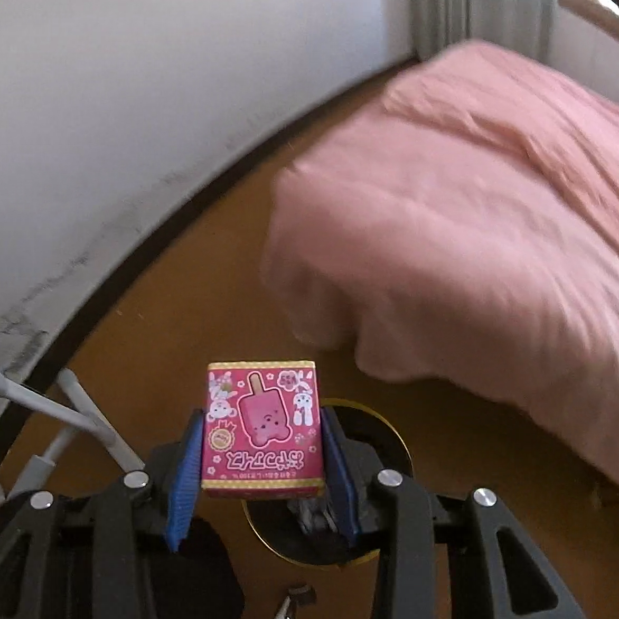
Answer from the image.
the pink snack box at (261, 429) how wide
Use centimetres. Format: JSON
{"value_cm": 3.9}
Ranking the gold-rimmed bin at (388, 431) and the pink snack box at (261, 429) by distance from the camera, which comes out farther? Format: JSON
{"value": "gold-rimmed bin"}
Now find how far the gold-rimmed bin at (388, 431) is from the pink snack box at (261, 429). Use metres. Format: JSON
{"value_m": 0.373}
